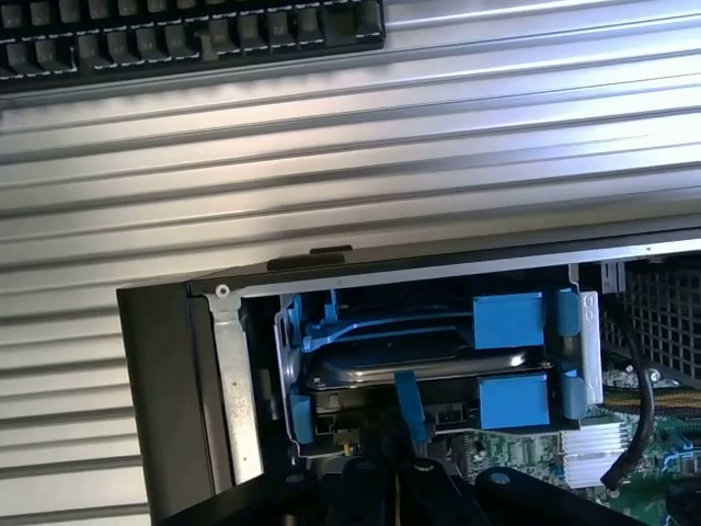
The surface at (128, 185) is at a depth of 32.6 cm.
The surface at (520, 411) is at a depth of 16.7 cm.
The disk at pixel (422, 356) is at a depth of 17.9 cm.
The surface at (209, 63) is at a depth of 30.0 cm.
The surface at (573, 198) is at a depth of 32.0 cm.
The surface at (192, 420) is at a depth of 15.6 cm.
